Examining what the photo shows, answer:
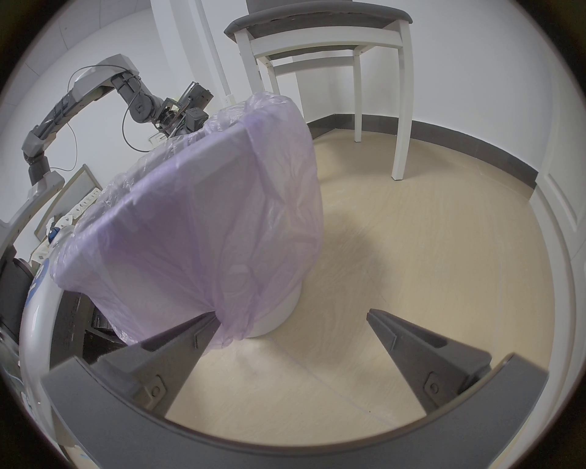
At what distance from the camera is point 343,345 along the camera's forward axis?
0.183m

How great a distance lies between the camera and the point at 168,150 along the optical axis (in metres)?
0.167

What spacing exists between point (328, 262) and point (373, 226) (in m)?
0.127

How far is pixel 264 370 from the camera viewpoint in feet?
0.588

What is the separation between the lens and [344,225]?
12.78 inches

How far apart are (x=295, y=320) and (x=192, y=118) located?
0.362 metres

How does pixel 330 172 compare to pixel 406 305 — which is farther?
pixel 330 172

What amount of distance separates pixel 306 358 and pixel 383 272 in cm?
17.9

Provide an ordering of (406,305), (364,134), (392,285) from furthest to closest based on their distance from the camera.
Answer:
(364,134), (392,285), (406,305)

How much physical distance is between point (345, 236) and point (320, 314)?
0.518ft

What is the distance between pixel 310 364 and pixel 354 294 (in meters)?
0.121

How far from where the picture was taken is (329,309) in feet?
0.726

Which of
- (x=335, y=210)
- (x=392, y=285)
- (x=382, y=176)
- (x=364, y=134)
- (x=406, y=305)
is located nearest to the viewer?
(x=406, y=305)

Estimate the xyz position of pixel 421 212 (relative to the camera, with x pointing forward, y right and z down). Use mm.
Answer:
(299, 297, -51)

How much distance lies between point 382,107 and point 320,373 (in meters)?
1.038

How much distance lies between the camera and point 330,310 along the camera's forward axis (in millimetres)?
220

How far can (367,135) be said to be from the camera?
691mm

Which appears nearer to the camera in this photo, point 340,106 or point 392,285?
point 392,285

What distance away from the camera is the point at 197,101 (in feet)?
0.710

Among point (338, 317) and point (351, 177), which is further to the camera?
point (351, 177)

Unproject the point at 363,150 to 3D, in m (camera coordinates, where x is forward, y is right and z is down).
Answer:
(0.572, 0.293, -0.350)

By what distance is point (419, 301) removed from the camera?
0.190m

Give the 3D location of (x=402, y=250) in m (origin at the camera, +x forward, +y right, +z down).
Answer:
(0.254, 0.203, 0.029)
